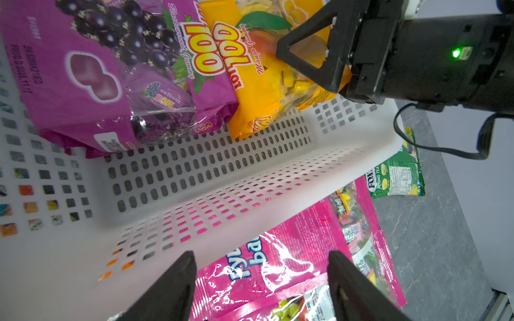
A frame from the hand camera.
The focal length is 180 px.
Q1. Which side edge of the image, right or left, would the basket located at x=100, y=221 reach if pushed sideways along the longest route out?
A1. right

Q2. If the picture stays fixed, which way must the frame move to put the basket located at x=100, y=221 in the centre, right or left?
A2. left

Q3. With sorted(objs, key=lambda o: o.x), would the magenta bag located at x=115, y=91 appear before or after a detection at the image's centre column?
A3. before

